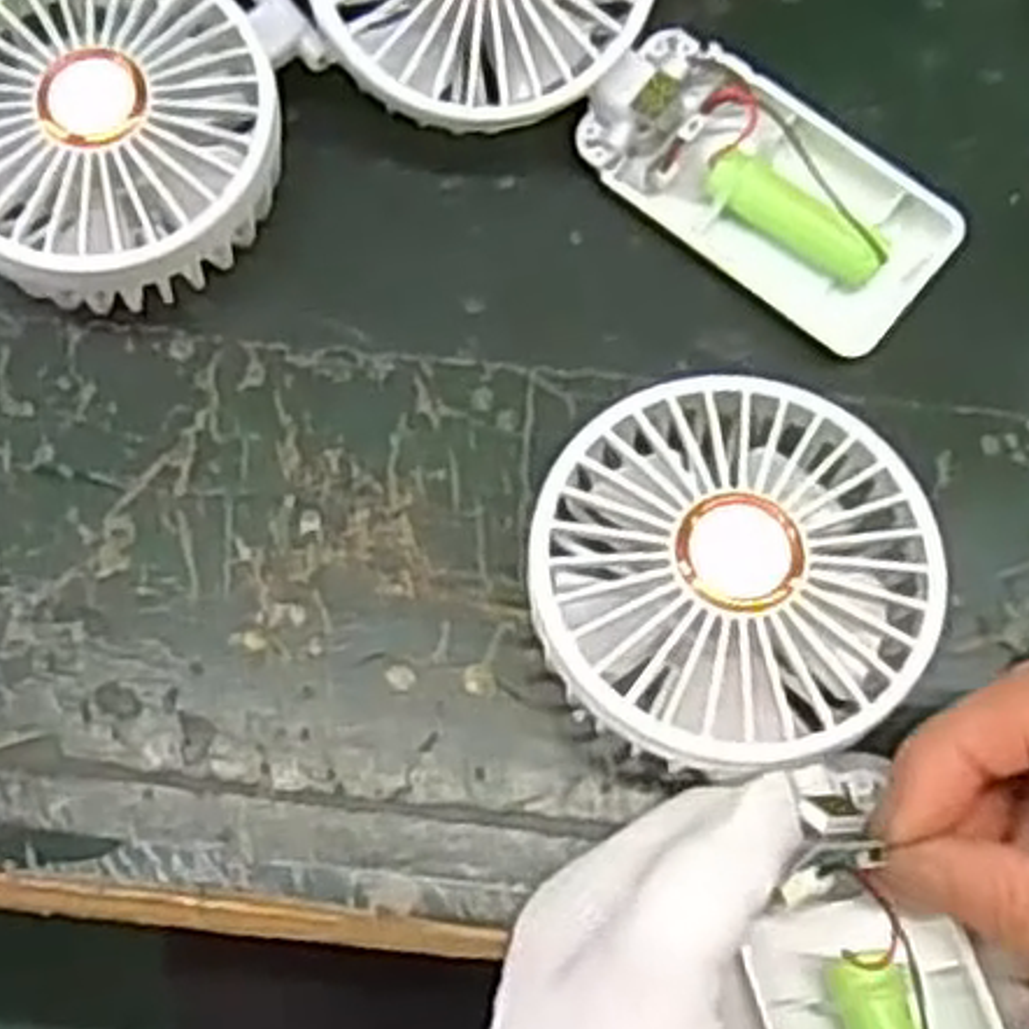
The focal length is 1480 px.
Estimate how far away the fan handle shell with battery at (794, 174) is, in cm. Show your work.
Edge pixels: (607, 73), (917, 297)
True span ~ 9.8 cm
Apparent span = sqrt((917 - 607)**2 + (297 - 73)**2) = 382 px
Depth = focal length * true span / apparent span = 1480 * 9.8 / 382 = 38.0 cm
